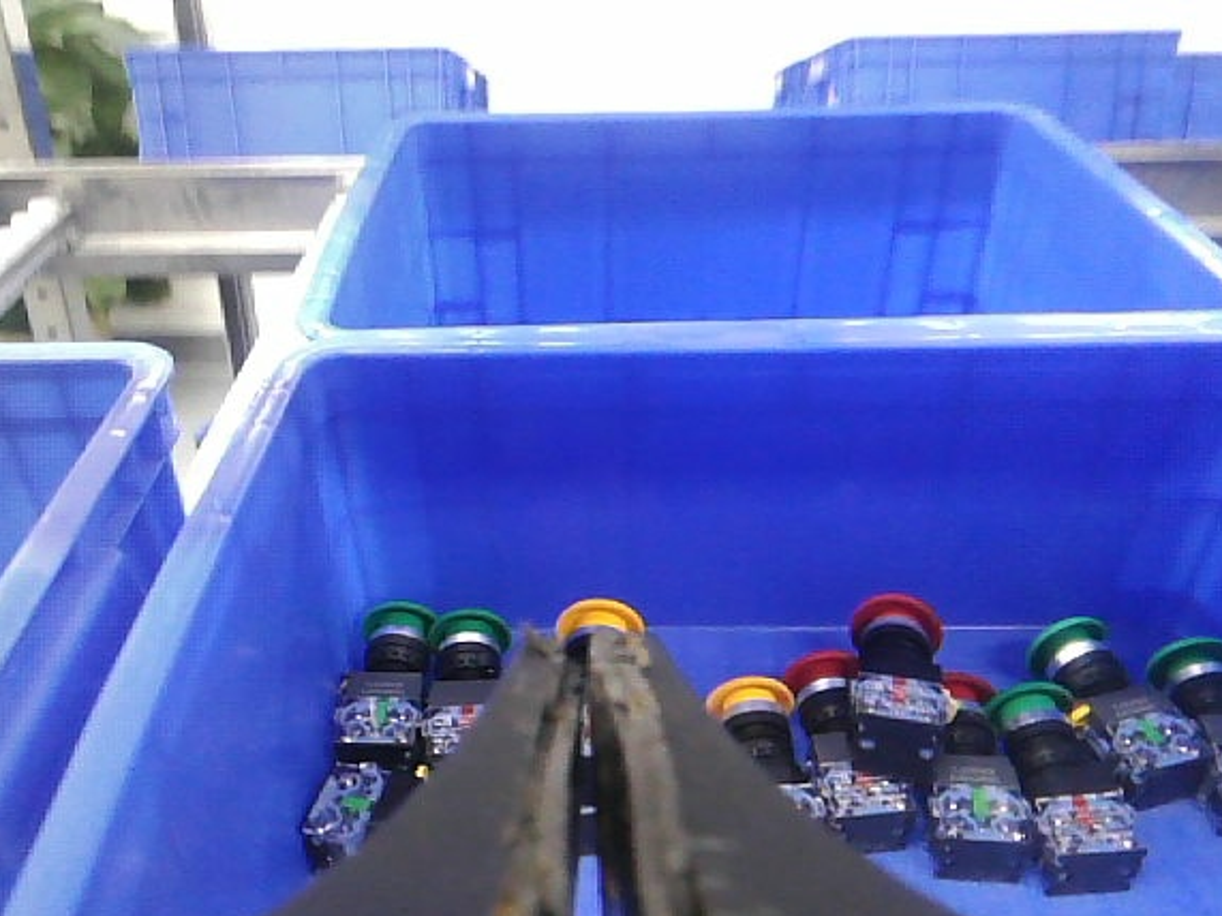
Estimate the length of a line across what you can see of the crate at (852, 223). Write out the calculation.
Actual span ≈ 43.2 cm
Opposite edges: (327, 231), (1187, 221)
Span in the image = √((1187 − 327)² + (231 − 221)²) = 860 px
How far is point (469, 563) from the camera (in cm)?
48.6
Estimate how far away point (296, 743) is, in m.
0.394
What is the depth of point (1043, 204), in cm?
64.0
